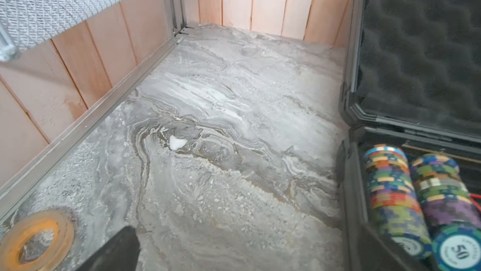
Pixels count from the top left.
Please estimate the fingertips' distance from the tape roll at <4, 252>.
About 21.6 centimetres straight-line.
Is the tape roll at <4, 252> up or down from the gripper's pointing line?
It's down.
